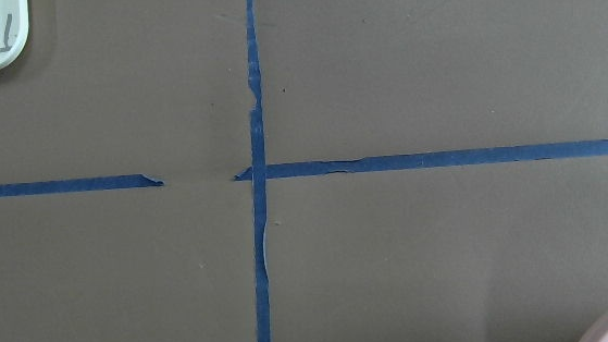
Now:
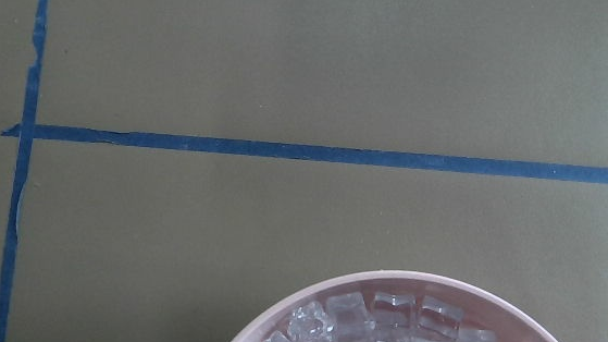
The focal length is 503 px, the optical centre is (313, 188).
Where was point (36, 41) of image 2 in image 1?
[253, 86]
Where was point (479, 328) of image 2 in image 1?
out of view
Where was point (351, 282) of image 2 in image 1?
out of view
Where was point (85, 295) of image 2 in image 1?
[344, 324]
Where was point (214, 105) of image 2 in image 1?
[444, 118]
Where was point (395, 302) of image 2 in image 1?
out of view
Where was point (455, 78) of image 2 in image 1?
out of view
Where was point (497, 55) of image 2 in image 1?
out of view
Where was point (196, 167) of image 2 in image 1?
[435, 182]
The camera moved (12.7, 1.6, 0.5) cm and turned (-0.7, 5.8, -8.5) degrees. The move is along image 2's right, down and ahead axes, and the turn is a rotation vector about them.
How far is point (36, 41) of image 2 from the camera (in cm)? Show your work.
Match in image 1: (253, 86)
Lens distortion: small
Corrected for the turn = (253, 86) rotated by (0.7, -5.8, 8.5) degrees = (217, 66)
Parallax in x = 217 - 36 = 181 px
Pixels from centre = 217 - 313 = -96 px
Depth = (focal length * move right - pixels from centre * move ahead) / parallax = (503 * 12.7 - (-96) * 0.5) / 181 = (6388.1 - (-48)) / 181 = 6436.1 / 181 = 35.6 cm
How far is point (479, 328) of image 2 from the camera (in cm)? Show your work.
Match in image 1: out of view, so can't triangulate
Depth by eye: about 27.6 cm
